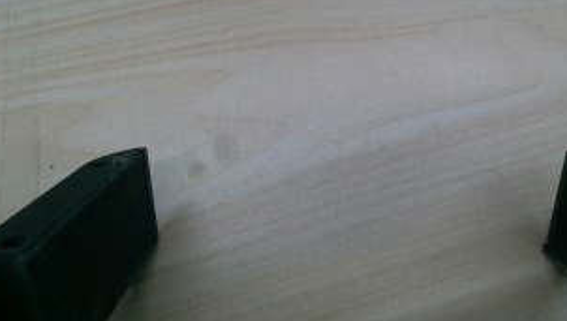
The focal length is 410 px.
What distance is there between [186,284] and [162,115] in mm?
48

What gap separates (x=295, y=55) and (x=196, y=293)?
0.07 meters

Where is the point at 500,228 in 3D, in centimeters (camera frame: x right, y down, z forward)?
(5.3, 1.7, 9.7)

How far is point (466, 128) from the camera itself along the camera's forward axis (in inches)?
4.28

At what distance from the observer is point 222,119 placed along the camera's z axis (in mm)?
116

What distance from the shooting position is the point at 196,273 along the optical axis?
9.9 cm

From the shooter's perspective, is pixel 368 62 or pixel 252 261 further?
pixel 368 62

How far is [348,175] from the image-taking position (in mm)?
106

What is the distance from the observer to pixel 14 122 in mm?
121

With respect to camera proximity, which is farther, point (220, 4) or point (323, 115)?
point (220, 4)

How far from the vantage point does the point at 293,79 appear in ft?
0.39

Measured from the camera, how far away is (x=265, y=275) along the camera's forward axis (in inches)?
3.83

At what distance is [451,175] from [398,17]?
56mm

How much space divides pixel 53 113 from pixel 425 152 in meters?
0.11

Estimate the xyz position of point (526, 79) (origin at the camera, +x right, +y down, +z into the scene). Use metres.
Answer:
(0.072, -0.024, 0.114)

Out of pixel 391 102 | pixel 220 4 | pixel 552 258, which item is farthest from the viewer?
pixel 220 4

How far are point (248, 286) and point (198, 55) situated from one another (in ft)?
0.23

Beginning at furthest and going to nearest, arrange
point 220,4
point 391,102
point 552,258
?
point 220,4, point 391,102, point 552,258

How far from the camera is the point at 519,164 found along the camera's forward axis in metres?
0.10

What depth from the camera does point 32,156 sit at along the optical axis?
0.12 meters

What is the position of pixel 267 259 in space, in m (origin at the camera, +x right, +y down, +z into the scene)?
(-0.004, 0.024, 0.099)

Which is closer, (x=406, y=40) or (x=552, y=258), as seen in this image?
(x=552, y=258)
